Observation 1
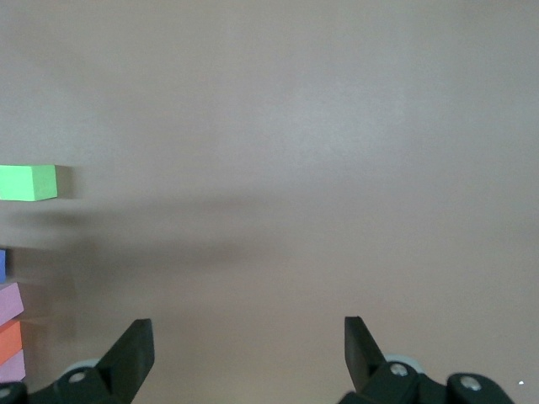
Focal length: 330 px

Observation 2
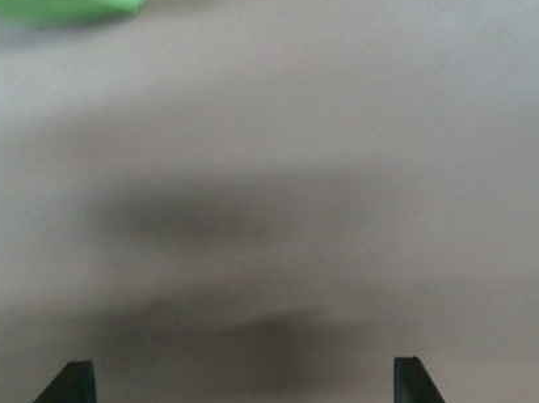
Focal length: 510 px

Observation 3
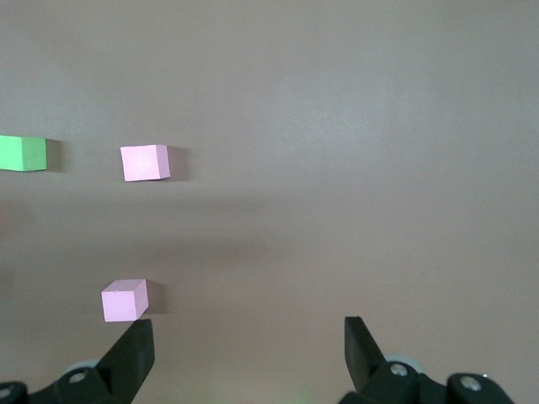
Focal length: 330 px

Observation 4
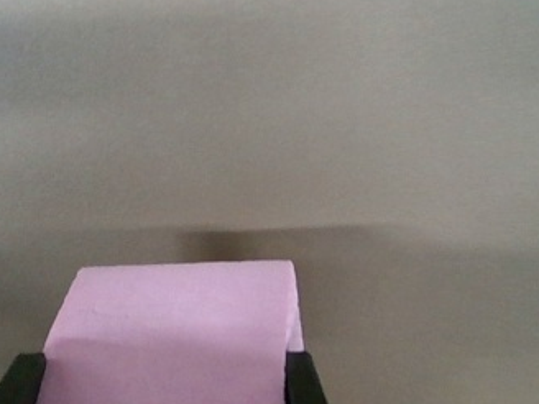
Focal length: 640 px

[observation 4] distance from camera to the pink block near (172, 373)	13.8 centimeters.
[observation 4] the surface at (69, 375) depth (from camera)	14.0 centimeters.
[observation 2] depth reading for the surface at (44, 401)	12.7 centimeters.
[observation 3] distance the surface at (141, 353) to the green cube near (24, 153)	58.5 centimeters.
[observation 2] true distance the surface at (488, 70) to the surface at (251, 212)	11.6 centimeters.
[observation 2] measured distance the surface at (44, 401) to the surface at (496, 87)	19.0 centimeters.
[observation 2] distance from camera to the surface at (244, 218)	23.0 centimeters.
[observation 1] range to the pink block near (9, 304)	60.0 centimeters.
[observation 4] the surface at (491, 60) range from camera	19.0 centimeters.
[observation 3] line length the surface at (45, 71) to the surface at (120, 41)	15.6 centimeters.
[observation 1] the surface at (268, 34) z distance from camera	56.3 centimeters.
